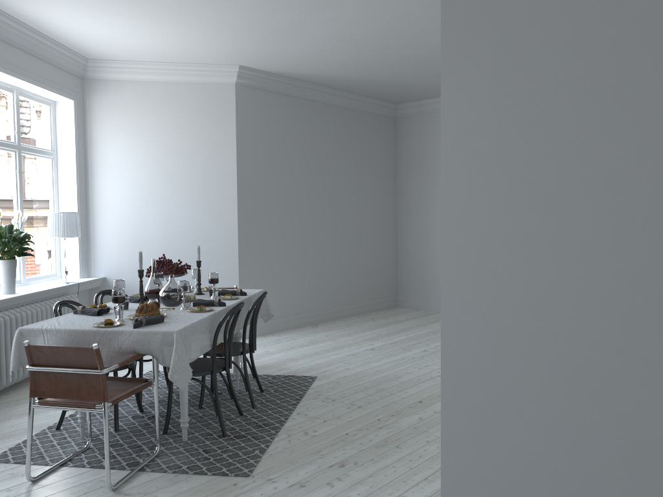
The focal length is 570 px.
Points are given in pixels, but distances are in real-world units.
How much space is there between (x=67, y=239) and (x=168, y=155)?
59.1 inches

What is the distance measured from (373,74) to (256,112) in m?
1.58

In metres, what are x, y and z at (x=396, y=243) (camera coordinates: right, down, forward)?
(1.09, -0.08, 9.66)

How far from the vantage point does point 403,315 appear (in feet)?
29.0

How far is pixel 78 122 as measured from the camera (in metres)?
6.60

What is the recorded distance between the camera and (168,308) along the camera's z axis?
420 cm

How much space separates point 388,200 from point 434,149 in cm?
110

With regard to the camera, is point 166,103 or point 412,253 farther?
point 412,253

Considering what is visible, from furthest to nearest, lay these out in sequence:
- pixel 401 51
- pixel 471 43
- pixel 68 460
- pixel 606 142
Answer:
pixel 401 51 > pixel 68 460 > pixel 471 43 > pixel 606 142

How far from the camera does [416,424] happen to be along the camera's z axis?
4.16 metres

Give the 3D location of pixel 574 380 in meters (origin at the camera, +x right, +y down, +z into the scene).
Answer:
(0.58, 0.31, 1.37)

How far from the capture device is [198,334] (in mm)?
3728

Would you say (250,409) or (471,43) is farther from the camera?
(250,409)

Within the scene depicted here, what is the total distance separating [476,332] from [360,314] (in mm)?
7442

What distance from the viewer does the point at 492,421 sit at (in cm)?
151

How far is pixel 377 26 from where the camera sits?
18.2 ft

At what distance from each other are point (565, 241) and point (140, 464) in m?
3.02

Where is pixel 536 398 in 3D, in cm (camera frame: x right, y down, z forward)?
(51, 38, 143)

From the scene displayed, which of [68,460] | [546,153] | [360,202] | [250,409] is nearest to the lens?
[546,153]

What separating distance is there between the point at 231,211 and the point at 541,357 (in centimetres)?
597

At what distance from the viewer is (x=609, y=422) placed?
132cm

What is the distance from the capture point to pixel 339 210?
8543 millimetres

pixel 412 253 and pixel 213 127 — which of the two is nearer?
pixel 213 127
